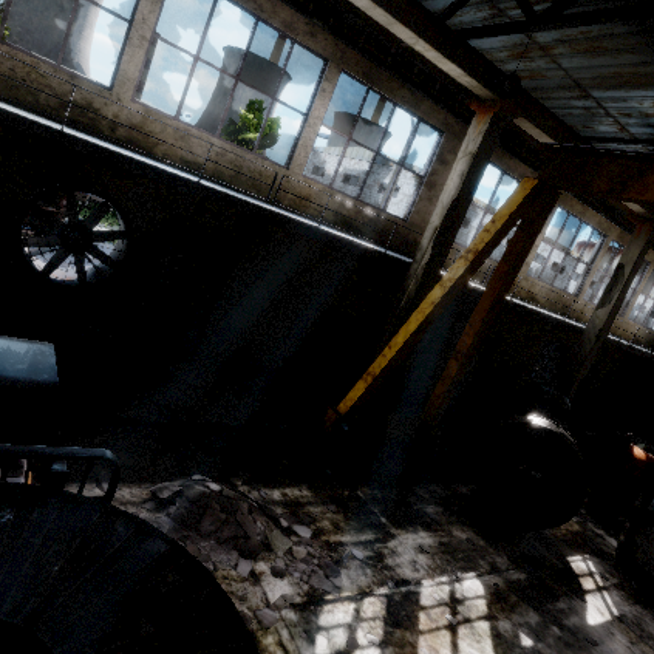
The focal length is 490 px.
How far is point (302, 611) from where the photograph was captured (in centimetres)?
600

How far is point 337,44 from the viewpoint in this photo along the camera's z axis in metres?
10.8

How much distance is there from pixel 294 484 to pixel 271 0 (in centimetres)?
948

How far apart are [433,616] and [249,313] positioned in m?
7.73

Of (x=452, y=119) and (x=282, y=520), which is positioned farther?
(x=452, y=119)

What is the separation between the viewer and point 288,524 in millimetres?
7362

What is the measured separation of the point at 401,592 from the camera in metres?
7.02

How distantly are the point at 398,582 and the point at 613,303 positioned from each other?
11993 millimetres

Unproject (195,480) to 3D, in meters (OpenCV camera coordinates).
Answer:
(-1.87, 2.14, 7.10)

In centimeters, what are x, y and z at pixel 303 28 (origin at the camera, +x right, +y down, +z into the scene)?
(-52, -650, 1032)

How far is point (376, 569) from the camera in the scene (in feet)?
23.8

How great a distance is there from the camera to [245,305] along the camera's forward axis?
12.3 metres

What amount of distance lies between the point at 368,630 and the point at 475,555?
3228mm

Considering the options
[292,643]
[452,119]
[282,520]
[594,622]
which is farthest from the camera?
[452,119]

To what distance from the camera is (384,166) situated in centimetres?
4543

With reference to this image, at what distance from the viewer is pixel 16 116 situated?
6.42 meters

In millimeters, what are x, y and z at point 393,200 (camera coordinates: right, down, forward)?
(5847, -11396, 43579)

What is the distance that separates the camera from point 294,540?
711 centimetres

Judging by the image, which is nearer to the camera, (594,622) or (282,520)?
(282,520)

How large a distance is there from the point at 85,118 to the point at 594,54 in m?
10.5

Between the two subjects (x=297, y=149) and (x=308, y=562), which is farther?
(x=297, y=149)

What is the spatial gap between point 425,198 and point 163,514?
1077 centimetres

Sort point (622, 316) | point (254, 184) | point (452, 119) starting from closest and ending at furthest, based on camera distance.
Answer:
point (254, 184), point (452, 119), point (622, 316)
